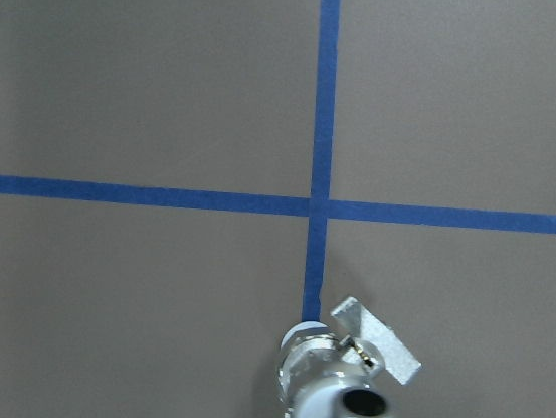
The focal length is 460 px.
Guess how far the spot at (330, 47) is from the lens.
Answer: about 0.240 m
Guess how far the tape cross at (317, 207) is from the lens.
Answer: about 0.246 m
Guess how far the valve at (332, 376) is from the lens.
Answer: about 0.180 m
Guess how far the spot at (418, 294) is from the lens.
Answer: about 0.247 m
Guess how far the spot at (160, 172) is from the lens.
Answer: about 0.249 m
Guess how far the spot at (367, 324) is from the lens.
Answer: about 0.201 m
